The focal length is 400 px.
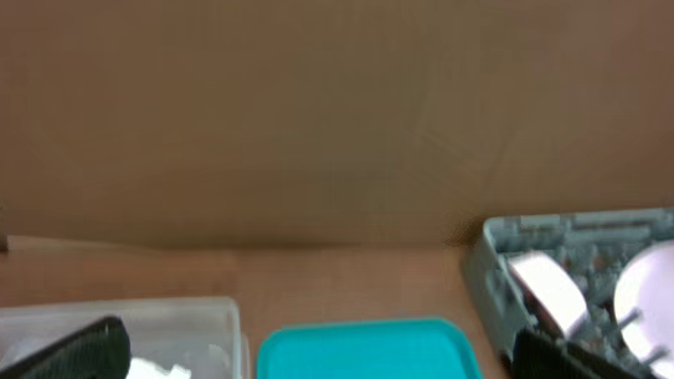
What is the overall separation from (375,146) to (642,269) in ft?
1.401

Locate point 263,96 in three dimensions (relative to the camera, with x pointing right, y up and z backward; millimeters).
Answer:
(-86, 109, -474)

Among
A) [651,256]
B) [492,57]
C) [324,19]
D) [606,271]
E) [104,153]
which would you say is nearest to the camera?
[324,19]

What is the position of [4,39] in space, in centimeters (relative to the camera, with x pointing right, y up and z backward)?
(-34.7, 15.7, -40.7)

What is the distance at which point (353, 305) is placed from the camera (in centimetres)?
62.2

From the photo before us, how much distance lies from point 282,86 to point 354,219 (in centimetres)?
26.6

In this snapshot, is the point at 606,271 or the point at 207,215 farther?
the point at 606,271

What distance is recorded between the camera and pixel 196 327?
1.783ft

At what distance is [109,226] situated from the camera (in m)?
0.621

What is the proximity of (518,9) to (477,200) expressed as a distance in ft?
0.988

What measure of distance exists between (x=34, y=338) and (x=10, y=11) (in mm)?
383

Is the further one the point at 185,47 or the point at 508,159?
the point at 508,159

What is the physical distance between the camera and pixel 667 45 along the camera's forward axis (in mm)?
472

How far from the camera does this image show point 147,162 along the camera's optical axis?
53.3 centimetres

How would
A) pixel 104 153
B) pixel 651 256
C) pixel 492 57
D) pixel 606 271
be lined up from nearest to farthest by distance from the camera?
pixel 492 57
pixel 104 153
pixel 651 256
pixel 606 271

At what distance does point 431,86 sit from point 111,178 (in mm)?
446

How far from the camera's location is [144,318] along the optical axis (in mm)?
501

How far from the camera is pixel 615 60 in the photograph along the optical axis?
1.574 ft

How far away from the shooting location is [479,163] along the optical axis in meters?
0.583

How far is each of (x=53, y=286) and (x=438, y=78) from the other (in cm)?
63.0

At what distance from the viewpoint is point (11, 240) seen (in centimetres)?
63.2

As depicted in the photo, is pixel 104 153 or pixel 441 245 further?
pixel 441 245

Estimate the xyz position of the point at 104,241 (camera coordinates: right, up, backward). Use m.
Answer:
(-0.384, -0.086, -0.649)
